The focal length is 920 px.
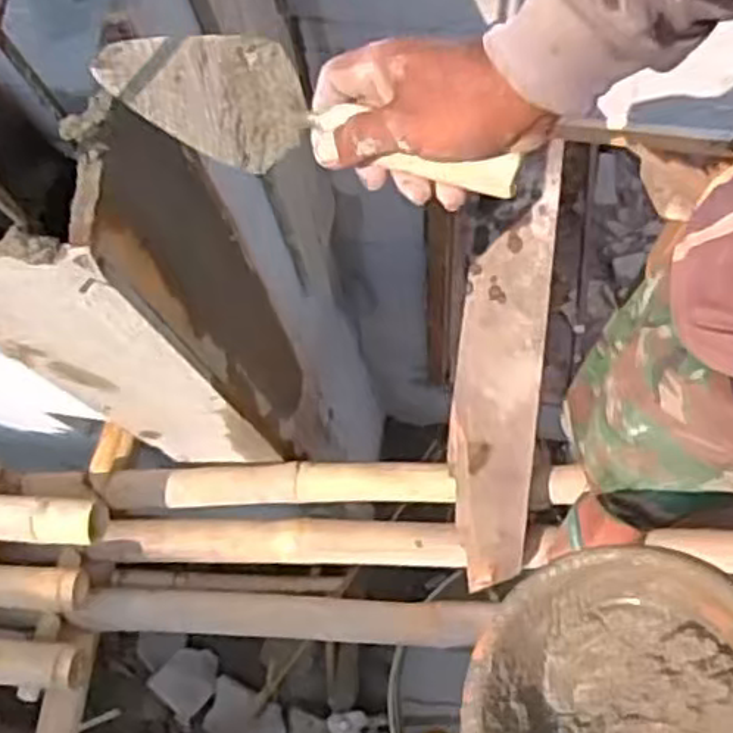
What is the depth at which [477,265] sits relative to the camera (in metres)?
1.378

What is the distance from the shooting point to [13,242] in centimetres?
61.0

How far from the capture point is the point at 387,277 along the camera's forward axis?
2.001 meters

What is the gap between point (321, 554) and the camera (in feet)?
4.431

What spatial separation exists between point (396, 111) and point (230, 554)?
970 mm

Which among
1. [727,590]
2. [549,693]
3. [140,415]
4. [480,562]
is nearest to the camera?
[727,590]

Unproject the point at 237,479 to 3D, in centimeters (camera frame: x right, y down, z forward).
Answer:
(-19.2, 17.2, 139.7)

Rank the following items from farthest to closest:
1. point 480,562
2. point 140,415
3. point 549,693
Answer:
point 480,562 → point 140,415 → point 549,693

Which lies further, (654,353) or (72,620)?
(72,620)

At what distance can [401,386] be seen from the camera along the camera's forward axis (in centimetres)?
288.8

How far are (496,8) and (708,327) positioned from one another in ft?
2.157

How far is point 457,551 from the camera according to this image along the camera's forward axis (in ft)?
4.351

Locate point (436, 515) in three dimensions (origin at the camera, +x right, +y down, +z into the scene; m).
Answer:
(0.107, 0.227, 1.379)

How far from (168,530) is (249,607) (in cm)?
16.6

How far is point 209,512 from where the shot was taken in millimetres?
1379

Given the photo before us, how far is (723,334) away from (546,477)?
2.861 feet

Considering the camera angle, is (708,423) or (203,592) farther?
(203,592)

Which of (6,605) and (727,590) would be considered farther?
(6,605)

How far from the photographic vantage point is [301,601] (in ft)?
4.468

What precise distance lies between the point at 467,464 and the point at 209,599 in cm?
44.4

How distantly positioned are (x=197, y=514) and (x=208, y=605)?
0.137 m

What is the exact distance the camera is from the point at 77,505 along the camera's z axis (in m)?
1.258

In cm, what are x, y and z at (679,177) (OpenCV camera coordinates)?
(47.1, -28.2, 137.4)
